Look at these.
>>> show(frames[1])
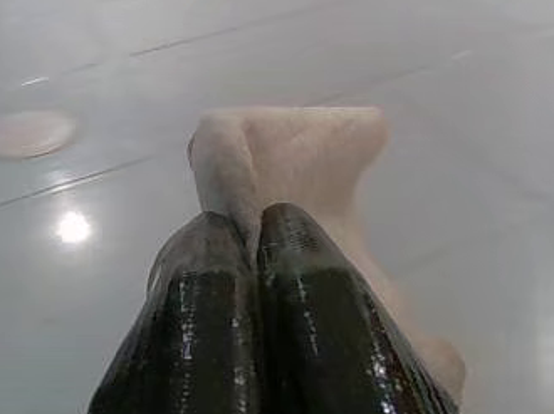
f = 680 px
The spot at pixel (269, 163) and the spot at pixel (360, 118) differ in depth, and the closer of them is the spot at pixel (269, 163).
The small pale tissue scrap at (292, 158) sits 117 millimetres from the camera.
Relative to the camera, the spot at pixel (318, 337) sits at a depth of 66 millimetres.
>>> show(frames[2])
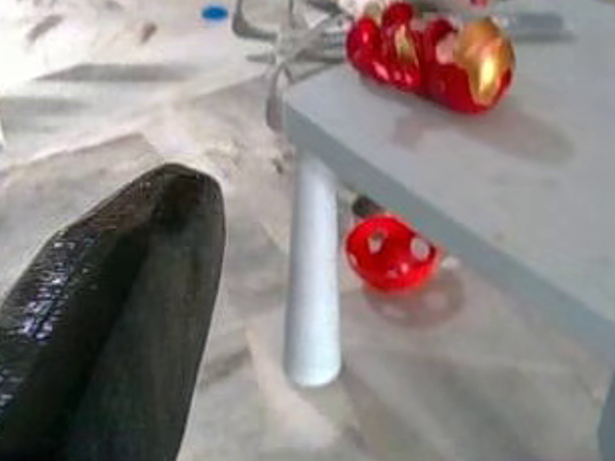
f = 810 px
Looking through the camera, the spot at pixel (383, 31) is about 884 millimetres away.
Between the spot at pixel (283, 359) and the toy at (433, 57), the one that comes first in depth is the toy at (433, 57).
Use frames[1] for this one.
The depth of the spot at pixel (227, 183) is 101 millimetres.
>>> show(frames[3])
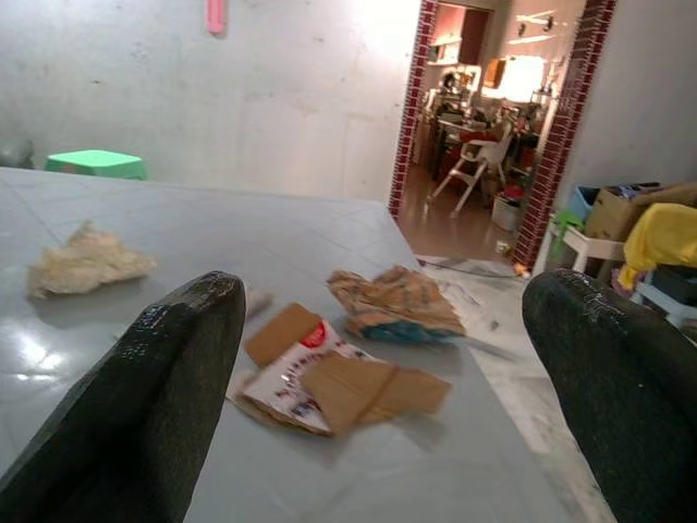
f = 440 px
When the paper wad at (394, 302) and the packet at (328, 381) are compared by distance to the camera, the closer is the packet.
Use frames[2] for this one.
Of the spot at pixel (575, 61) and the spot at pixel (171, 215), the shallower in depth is the spot at pixel (171, 215).
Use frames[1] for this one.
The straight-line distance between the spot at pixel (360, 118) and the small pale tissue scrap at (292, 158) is 36 millimetres.
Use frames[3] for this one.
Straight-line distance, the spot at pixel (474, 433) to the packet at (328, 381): 121 millimetres.
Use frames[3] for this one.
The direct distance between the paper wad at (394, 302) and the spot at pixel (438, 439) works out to 165 millimetres.
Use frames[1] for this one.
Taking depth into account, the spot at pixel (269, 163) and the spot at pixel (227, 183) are 13 millimetres apart.
